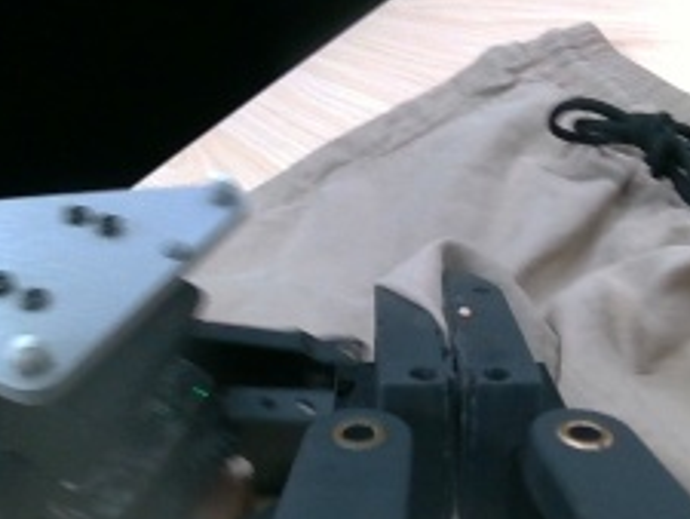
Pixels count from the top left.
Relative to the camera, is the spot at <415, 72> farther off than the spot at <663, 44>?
yes
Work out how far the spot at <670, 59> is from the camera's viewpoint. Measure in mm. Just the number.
372
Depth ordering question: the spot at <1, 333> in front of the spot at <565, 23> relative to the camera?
yes
